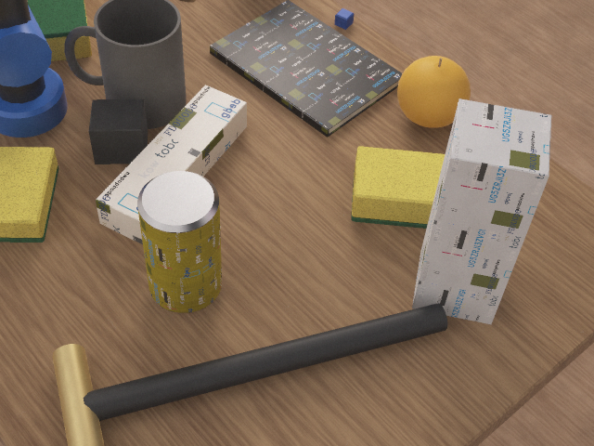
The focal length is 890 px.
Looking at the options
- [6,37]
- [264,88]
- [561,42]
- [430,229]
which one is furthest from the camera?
[561,42]

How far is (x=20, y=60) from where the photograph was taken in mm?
854

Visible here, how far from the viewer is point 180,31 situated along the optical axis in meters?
0.886

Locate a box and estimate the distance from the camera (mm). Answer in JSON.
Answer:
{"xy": [174, 151], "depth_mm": 869}

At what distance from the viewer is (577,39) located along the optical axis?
210.2cm

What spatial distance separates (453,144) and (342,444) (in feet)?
0.843

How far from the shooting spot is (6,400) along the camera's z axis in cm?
73.2

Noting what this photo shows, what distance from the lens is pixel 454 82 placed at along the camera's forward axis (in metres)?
0.910

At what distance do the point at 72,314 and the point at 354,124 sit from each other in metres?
0.362

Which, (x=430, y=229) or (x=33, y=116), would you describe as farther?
(x=33, y=116)

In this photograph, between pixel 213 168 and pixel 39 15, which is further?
pixel 39 15

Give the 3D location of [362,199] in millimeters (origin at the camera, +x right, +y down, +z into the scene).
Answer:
(62, -22, 843)

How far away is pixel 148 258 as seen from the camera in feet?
2.461

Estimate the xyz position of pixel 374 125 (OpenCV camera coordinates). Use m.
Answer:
(0.083, -0.104, 0.957)

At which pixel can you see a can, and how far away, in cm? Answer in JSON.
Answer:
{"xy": [181, 241], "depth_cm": 71.0}

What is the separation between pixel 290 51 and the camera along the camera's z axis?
1.011m

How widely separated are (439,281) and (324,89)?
29.8 cm

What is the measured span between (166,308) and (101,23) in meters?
0.307

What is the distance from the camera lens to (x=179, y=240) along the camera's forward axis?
709 millimetres
